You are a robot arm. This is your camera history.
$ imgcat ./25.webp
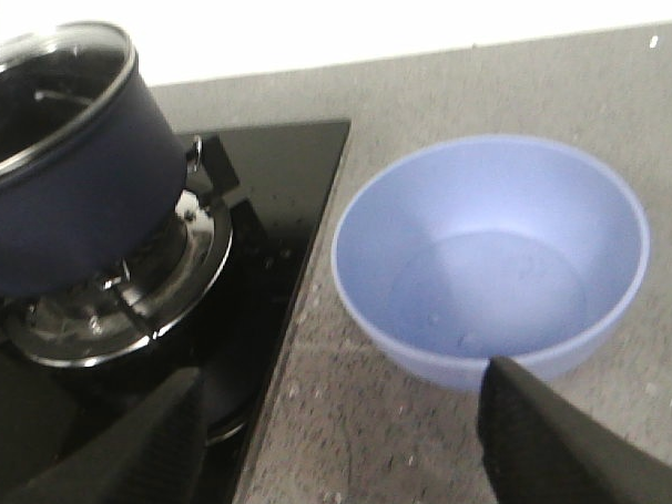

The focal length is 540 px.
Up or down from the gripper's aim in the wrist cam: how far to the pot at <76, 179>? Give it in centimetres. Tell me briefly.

Target offset 0.8 cm up.

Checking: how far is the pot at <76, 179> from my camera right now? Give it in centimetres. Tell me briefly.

28.2 cm from the camera.

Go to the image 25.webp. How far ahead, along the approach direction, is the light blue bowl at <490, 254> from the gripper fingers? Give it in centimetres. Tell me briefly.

20.9 cm forward.

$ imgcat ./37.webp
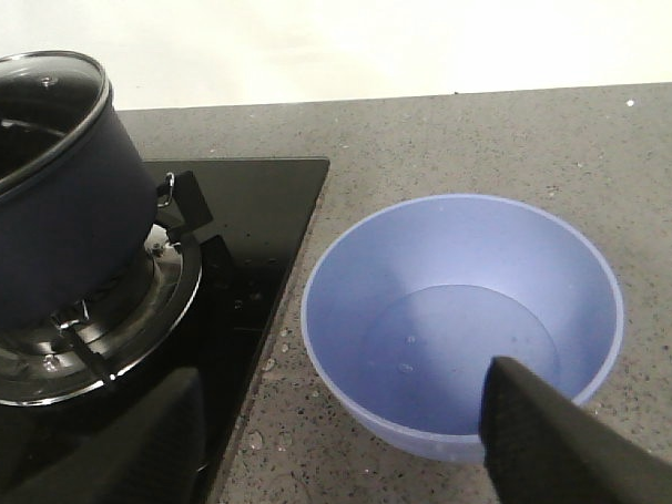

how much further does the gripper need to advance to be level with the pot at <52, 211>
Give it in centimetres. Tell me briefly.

The pot at <52, 211>: 16.7 cm.

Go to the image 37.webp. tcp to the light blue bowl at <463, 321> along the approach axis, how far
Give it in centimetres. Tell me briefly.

About 18.7 cm.

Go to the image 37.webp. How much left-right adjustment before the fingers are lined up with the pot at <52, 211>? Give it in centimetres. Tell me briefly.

Around 14.4 cm left.

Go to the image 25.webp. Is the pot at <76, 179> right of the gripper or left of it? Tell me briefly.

Confirmed: left.

